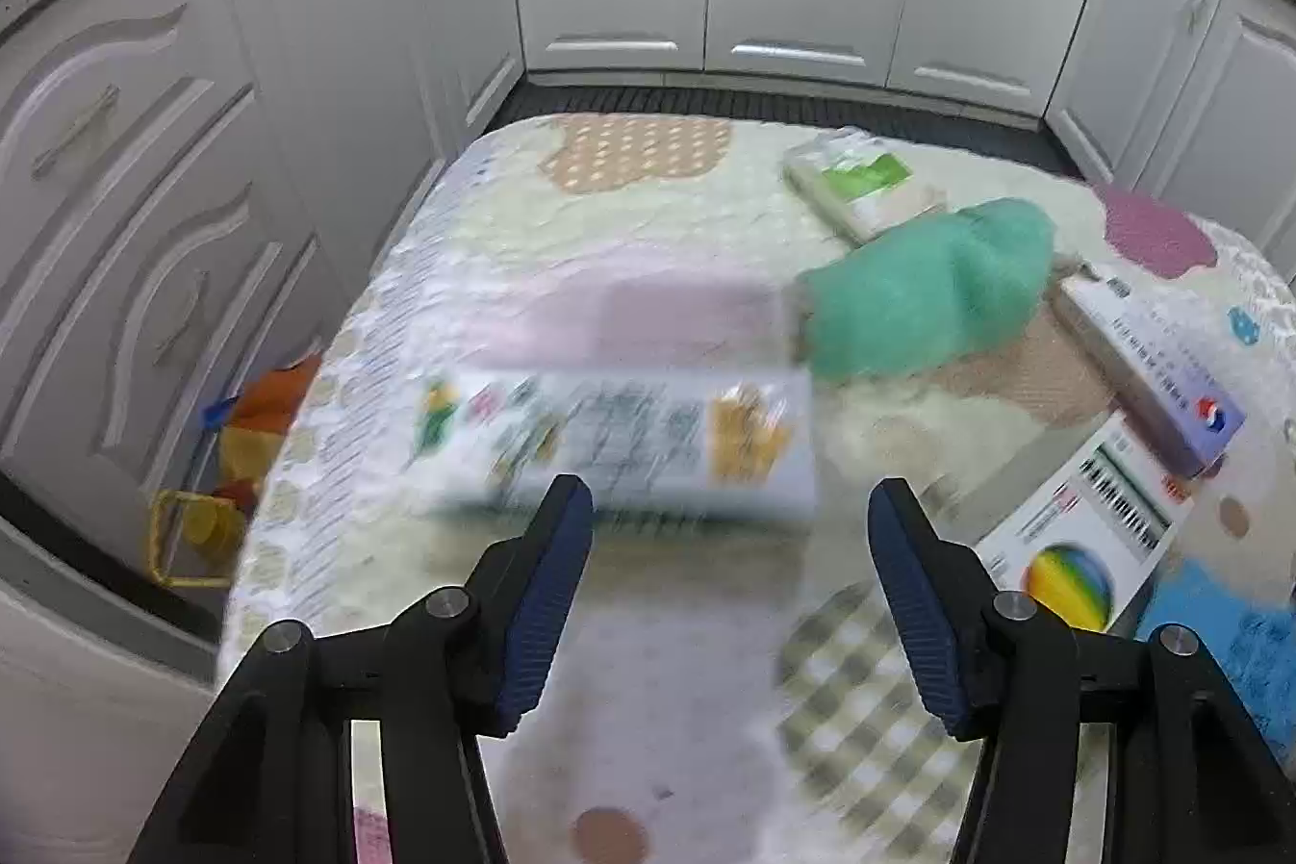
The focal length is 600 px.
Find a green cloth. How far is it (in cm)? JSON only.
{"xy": [942, 287], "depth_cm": 20.4}
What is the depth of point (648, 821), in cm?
12.5
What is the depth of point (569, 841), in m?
0.119
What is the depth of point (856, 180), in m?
0.273
